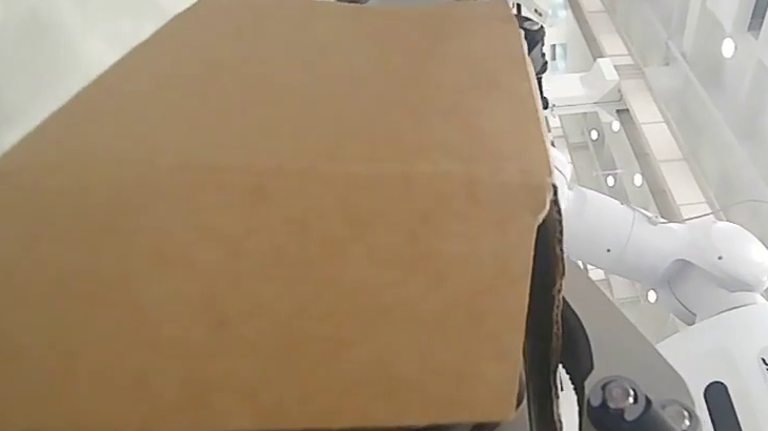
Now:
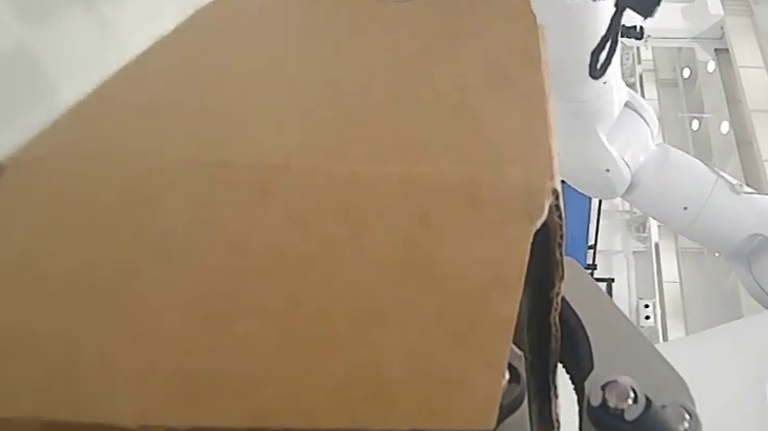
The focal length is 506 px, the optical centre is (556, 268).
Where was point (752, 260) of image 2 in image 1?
[675, 284]
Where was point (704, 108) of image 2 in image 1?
[616, 165]
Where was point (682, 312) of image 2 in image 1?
hidden
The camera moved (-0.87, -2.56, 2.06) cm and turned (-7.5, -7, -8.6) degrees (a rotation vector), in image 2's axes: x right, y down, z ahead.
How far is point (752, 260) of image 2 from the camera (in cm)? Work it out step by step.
Same point in image 1: (675, 284)
Lens distortion: small
Without the rotation = (675, 284) rotated by (7.5, 7, 8.6) degrees = (744, 240)
Parallax in y = 240 − 260 = -20 px
Pixels from centre = 240 − 268 = -28 px
Depth = (focal length × move down − pixels from centre × move ahead) ÷ parallax = (506 × (-2.56) − (-28) × 2.06) ÷ (-20) = (-1295.36 − (-57.68)) ÷ (-20) = -1237.68 ÷ (-20) = 61.9 cm
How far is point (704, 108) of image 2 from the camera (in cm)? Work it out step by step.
Same point in image 1: (616, 165)
Lens distortion: small
Without the rotation = (616, 165) rotated by (7.5, 7, 8.6) degrees = (704, 106)
Parallax in y = 106 − 108 = -2 px, too small to triangulate
Depth ≈ 654.5 cm
